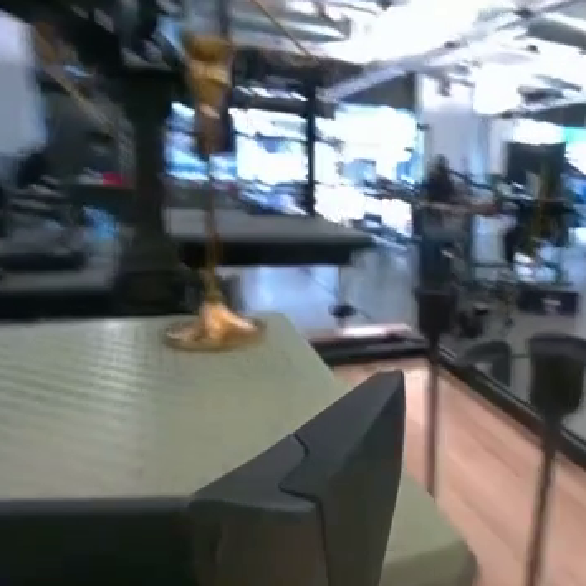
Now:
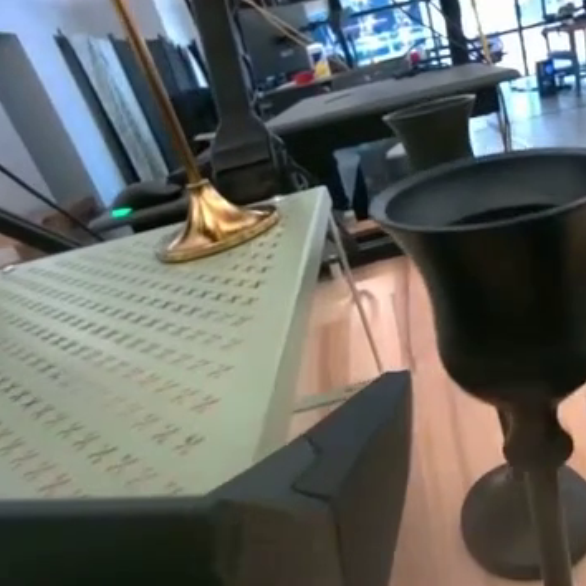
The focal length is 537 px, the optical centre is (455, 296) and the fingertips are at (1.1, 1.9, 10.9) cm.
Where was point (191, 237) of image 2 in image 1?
[204, 334]
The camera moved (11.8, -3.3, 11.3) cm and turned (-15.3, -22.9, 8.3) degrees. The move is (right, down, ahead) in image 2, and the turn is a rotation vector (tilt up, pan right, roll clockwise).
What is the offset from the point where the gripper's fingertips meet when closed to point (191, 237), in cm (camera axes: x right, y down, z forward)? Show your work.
Match in image 1: (204, 334)
Lens distortion: small
Corrected for the turn = (204, 334) rotated by (15.3, 22.9, -8.3) degrees = (431, 209)
Disparity in x = 431 − 191 = 240 px
Pixels from centre = 431 − 455 = -24 px
Depth = (focal length × move right − pixels from centre × move ahead) / disparity = (537 × 11.8 − (-24) × 11.3) / 240 = (6336.6 − (-271.2)) / 240 = 6607.8 / 240 = 27.5 cm
Right of the camera = (x − centre x) × depth / focal length = (191 − 455) × 27.5 / 537 = -13.5 cm
Down from the camera = (y − centre y) × depth / focal length = (237 − 296) × 27.5 / 537 = -3.0 cm
Offset = (right, down, depth) − fingertips = (-13.5, -3.0, 27.5) − (1.1, 1.9, 10.9) = (-14.6, -4.9, 16.6) cm
Would the fingertips close on that exact spot? no
